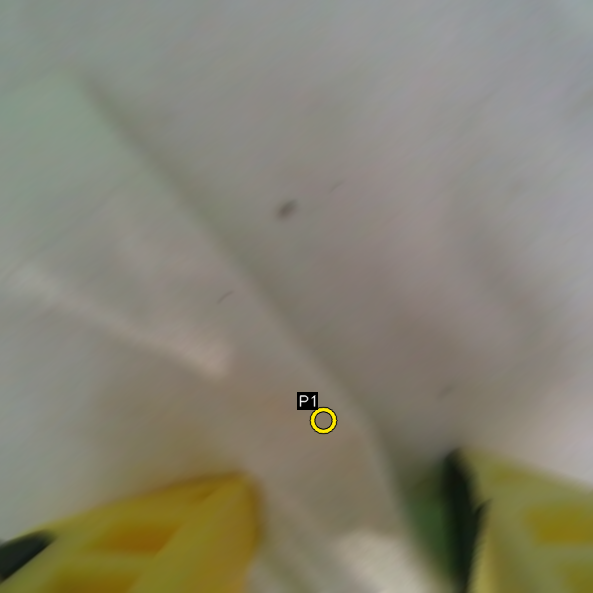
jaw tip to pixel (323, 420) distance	1.8 centimeters
